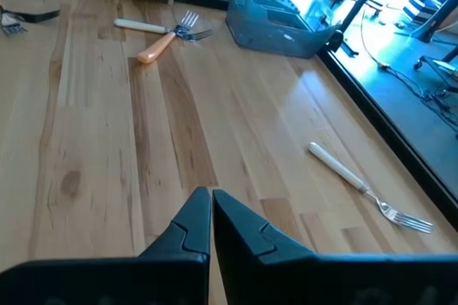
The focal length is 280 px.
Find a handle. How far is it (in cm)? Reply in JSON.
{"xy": [317, 150], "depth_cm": 38.3}
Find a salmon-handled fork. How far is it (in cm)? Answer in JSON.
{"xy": [148, 55], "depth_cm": 41.0}
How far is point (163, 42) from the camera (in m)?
0.450
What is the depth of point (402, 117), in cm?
230.3
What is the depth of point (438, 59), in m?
3.401
